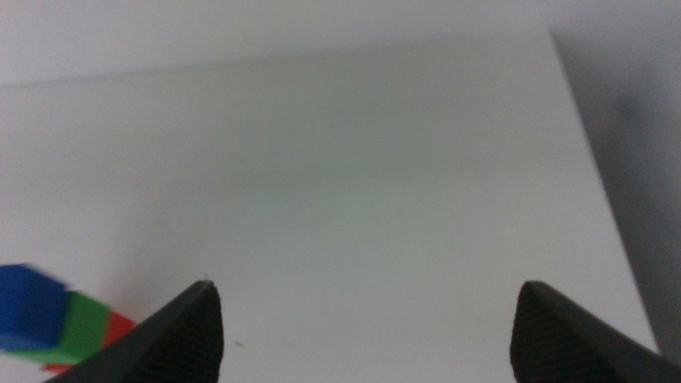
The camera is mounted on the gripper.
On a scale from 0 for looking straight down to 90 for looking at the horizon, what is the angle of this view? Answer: 31°
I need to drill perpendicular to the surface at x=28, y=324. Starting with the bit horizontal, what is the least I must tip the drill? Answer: 12°
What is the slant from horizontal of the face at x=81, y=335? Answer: 81°
